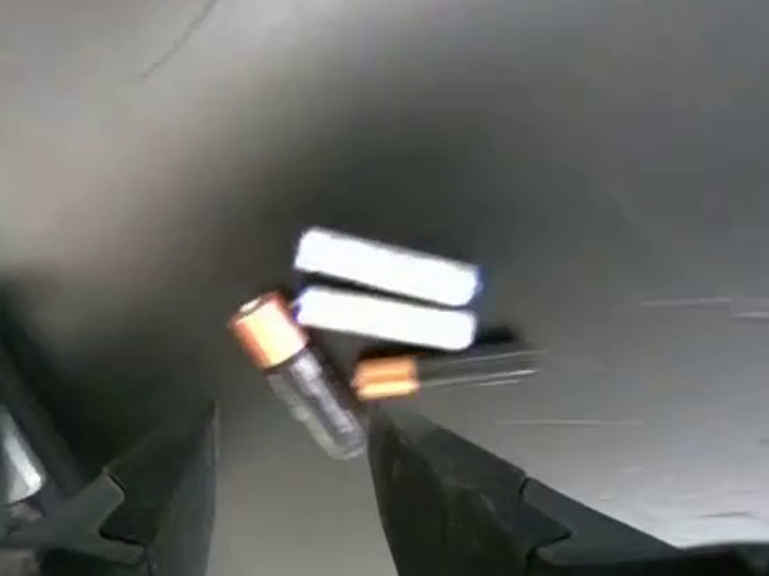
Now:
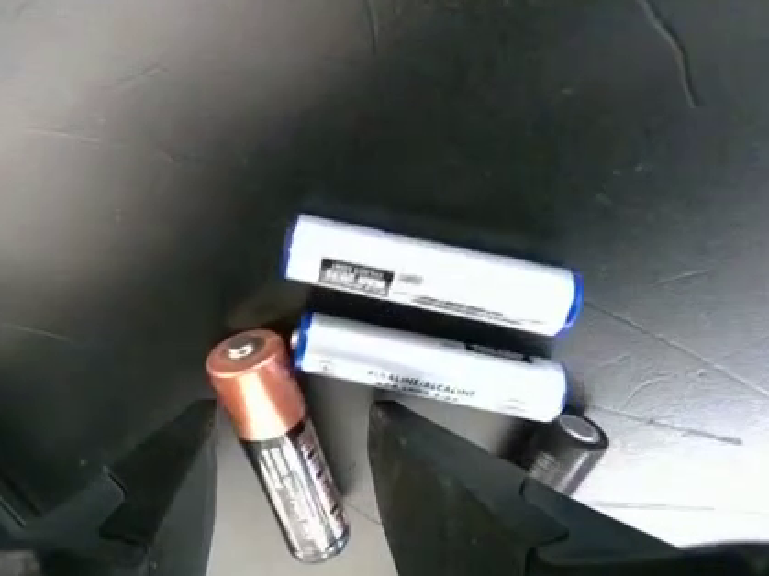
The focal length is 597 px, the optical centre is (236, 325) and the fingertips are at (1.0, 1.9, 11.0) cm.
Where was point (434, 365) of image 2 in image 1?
[388, 318]
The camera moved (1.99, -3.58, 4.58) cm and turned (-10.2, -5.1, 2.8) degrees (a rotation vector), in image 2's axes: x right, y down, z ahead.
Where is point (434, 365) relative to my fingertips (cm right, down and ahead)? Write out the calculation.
Match in image 1: (388, 318)
Lens distortion: small
Corrected for the turn = (388, 318) rotated by (10.2, 5.1, -2.8) degrees = (447, 199)
Parallax in y = 199 − 365 = -166 px
Pixels from centre = 199 − 325 = -126 px
Depth = (focal length × move down − pixels from centre × move ahead) ÷ parallax = (597 × (-3.58) − (-126) × 4.58) ÷ (-166) = (-2137.26 − (-577.08)) ÷ (-166) = -1560.18 ÷ (-166) = 9.4 cm
Right of the camera = (x − centre x) × depth ÷ focal length = (434 − 236) × 9.4 ÷ 597 = 3.1 cm
Down from the camera = (y − centre y) × depth ÷ focal length = (365 − 325) × 9.4 ÷ 597 = 0.6 cm
Offset = (right, down, depth) − fingertips = (3.1, 0.6, 9.4) − (1.0, 1.9, 11.0) = (2.1, -1.3, -1.6) cm
If I closed now, would that point be between the fingertips? maybe
